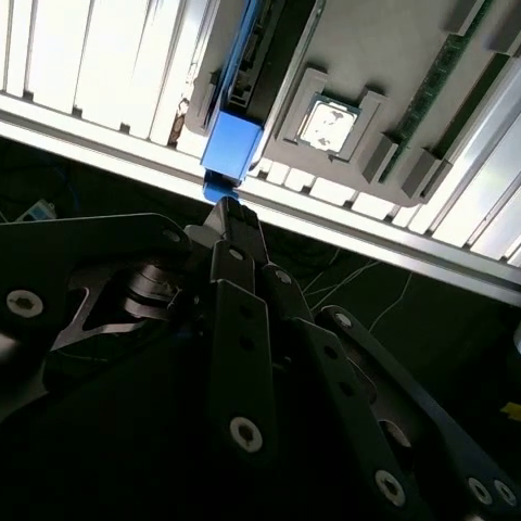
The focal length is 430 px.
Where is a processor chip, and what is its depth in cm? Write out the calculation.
Location: (329, 119)
Edge pixels: (306, 115), (348, 136)
Span in pixels = sqrt((348 - 306)**2 + (136 - 115)**2) = 47 px
Actual span ~ 3.6 cm
Distance from the camera = focal length * actual span / span in pixels = 430 * 3.6 / 47 = 32.9 cm
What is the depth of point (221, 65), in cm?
30.9
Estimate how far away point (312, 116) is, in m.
0.314
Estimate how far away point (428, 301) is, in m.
1.474
